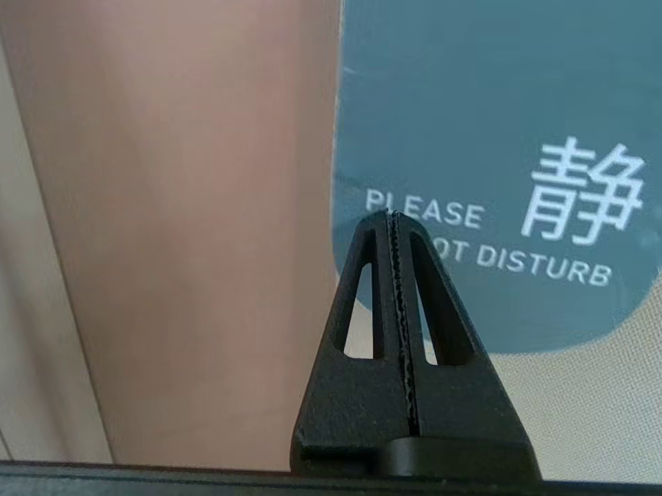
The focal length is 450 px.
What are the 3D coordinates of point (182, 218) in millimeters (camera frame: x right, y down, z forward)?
(-111, -23, 334)

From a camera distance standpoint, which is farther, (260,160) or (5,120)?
(5,120)

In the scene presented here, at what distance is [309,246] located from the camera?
0.943ft

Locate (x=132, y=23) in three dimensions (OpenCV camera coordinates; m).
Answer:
(-0.127, -0.145, 0.284)

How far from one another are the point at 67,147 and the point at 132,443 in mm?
354

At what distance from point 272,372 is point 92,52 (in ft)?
0.881

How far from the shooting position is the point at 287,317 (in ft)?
1.054

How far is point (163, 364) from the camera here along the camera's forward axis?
42.2 centimetres

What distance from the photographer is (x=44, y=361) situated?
42.4 cm

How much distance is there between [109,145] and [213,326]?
0.163 meters

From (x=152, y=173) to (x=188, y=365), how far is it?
179 mm

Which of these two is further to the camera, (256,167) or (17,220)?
(17,220)

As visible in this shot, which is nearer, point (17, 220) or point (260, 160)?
point (260, 160)

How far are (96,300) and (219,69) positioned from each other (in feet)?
0.924

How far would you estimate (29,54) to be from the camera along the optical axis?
34.1 centimetres

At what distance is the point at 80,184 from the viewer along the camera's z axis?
14.77 inches

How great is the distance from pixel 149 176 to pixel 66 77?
9.7 cm

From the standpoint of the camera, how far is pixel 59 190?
0.392 m

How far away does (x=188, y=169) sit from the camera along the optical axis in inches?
12.25

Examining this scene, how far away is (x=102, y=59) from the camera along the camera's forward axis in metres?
0.309

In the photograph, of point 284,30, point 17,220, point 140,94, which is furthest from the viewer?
point 17,220

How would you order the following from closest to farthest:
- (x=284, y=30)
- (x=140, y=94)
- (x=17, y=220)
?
(x=284, y=30) → (x=140, y=94) → (x=17, y=220)

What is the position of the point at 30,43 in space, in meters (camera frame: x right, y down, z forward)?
(-0.226, -0.155, 0.336)
